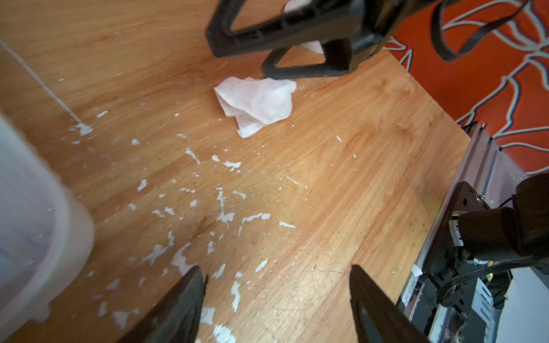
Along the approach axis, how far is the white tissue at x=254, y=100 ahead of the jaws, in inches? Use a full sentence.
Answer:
Ignoring sideways offset, the white tissue at x=254, y=100 is ahead of the fingertips along the approach axis by 5.8 inches.
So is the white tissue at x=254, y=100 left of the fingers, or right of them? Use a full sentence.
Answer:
From the hand's current position, the white tissue at x=254, y=100 is to the left.
